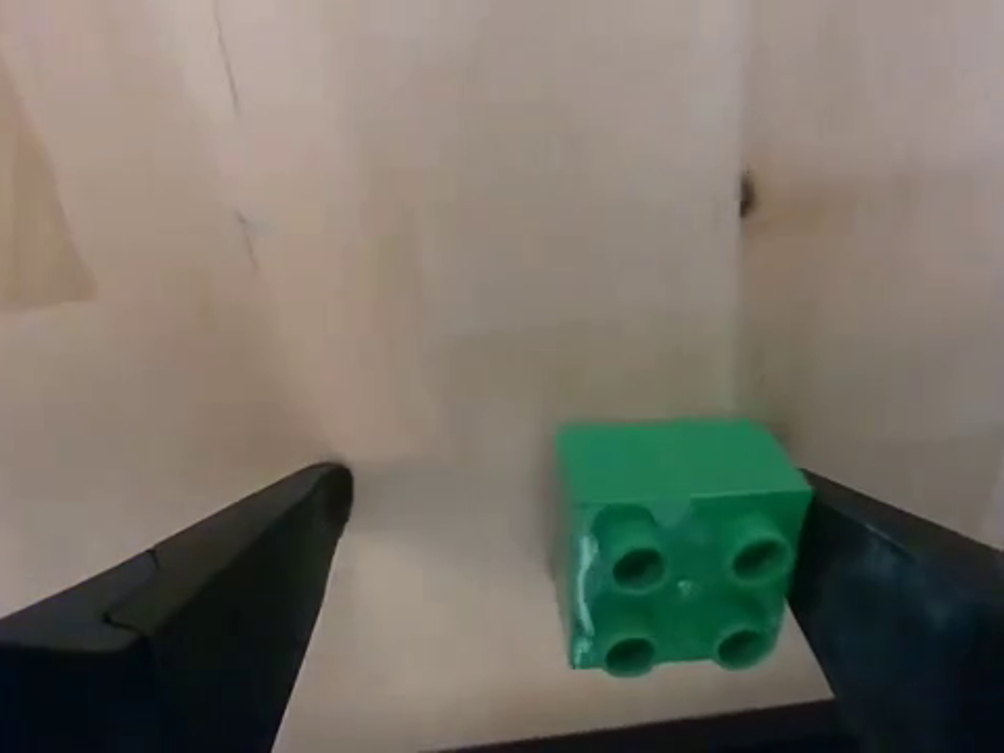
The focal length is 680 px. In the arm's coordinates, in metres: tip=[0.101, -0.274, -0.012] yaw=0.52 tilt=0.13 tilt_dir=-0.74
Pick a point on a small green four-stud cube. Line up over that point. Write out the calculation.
Small green four-stud cube: at (678, 546)
Going straight down, the gripper lands at: (556, 500)
Error right in the image ≈ 0.014 m
Error up in the image ≈ 0.006 m (as if seen from straight overhead; perspective puts the point's pixel below the landing spot)
Image right, in the arm's axes = (cos(yaw), sin(yaw)) = (cos(0.52), sin(0.52)) = (0.868, 0.497)
Image up, in the arm's axes = (-sin(yaw), cos(yaw)) = (-0.497, 0.868)
Move = error right × image right + error up × image up = 0.014 × (0.868, 0.497) + 0.006 × (-0.497, 0.868) = (0.009, 0.012) m
Target = tip + move = (0.101, -0.274) + (0.009, 0.012) = (0.110, -0.262) m
Distance to move = √(0.009² + 0.012²) = 0.015 m
Lined up already (within 0.02 m)? 0.015 < 0.02, so yes
